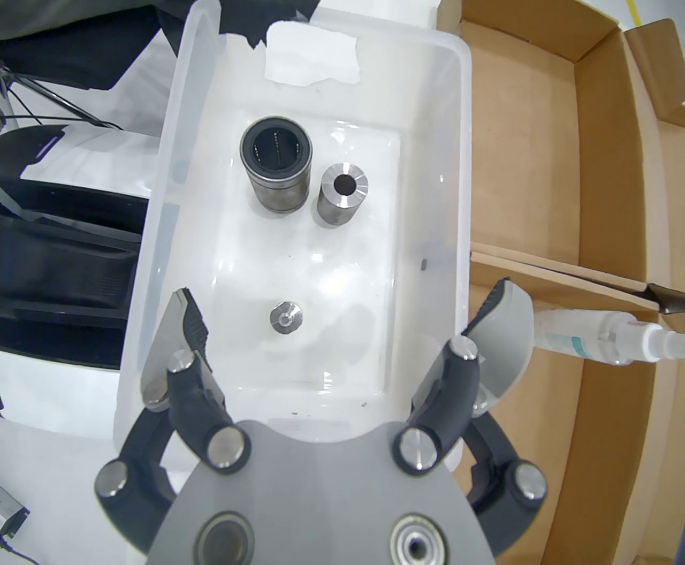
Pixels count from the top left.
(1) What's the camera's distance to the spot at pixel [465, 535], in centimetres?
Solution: 4.5 cm
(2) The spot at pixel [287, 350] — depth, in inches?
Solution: 9.5 in
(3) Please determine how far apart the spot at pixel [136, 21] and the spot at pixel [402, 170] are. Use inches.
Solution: 20.2 in
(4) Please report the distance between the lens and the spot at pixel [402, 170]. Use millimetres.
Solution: 267 mm
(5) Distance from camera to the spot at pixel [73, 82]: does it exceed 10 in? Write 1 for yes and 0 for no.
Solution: 1
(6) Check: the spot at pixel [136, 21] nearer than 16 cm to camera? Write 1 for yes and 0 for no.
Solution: 0
